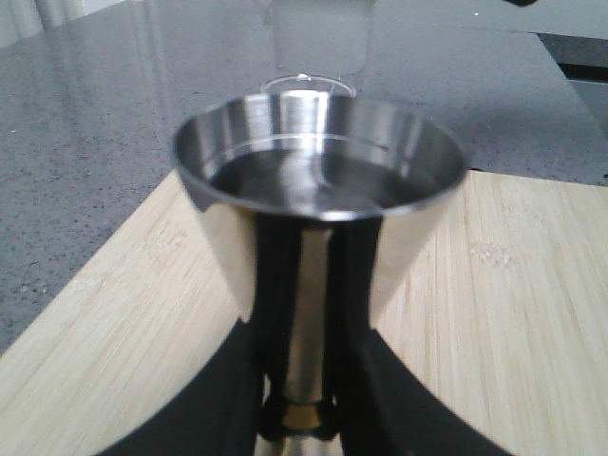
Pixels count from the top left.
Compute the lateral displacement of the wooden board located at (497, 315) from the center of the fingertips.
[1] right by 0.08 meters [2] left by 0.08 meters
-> [1] right by 0.08 meters
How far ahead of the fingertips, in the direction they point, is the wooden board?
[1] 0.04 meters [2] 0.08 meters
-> [2] 0.08 meters
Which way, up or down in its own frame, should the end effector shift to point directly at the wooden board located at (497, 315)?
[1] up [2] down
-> [2] down
